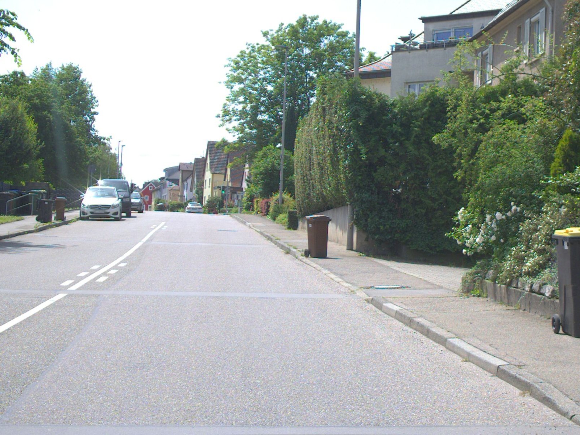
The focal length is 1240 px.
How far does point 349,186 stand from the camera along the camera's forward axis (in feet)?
102

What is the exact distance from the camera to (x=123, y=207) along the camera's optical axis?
56640 millimetres

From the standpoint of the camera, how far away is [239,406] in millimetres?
8994

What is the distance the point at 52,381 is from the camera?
10.1 meters

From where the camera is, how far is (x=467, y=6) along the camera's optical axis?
68.8 meters

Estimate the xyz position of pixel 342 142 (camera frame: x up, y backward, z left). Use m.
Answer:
(1.86, -31.06, -1.31)

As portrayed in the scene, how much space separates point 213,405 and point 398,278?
1325 cm

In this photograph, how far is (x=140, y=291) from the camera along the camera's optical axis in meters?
18.5

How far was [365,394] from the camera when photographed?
9.63 m

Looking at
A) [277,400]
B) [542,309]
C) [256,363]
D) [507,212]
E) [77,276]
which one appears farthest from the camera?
[77,276]

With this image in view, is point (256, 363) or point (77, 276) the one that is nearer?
point (256, 363)

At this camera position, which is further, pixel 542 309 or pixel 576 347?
pixel 542 309

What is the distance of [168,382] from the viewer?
10097mm

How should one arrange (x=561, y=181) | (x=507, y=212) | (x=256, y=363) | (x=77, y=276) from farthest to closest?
(x=77, y=276)
(x=507, y=212)
(x=561, y=181)
(x=256, y=363)

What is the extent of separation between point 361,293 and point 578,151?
4478 millimetres

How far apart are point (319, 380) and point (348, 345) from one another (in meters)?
2.48

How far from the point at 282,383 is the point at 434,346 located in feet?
10.2

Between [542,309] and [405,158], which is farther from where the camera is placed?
[405,158]

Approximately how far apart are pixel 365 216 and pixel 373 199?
650mm

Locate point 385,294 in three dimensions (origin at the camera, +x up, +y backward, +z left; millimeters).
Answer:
(-1159, -18908, -1462)

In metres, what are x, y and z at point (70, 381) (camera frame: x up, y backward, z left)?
(-1.32, -10.09, 1.78)

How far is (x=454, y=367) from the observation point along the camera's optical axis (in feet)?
36.7

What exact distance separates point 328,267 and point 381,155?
17.7 feet
